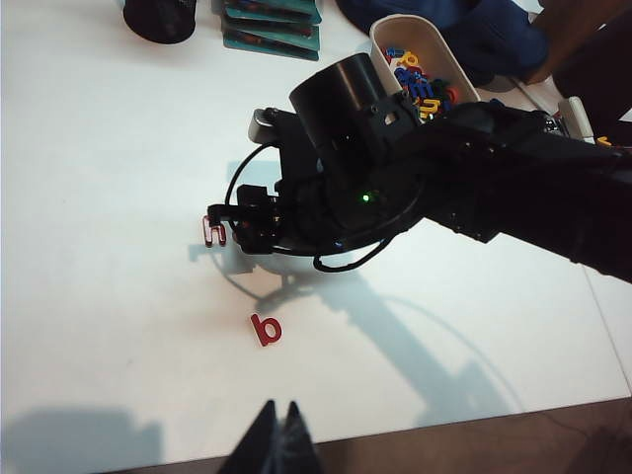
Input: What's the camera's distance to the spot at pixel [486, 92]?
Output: 72.2 cm
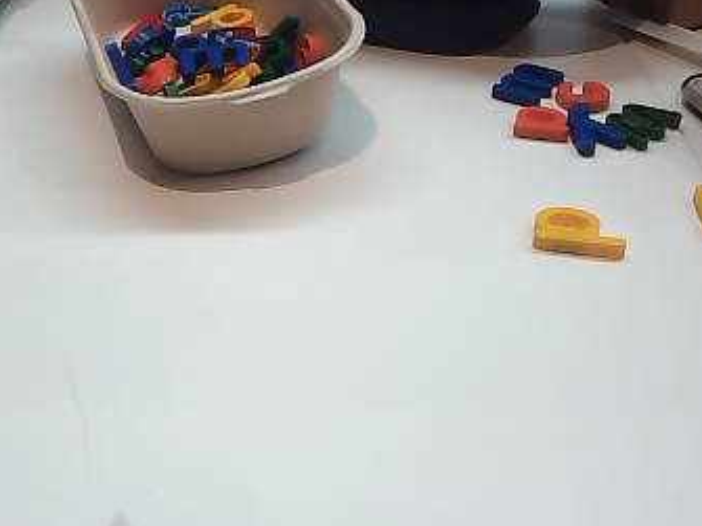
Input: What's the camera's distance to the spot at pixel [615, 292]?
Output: 35.1 cm
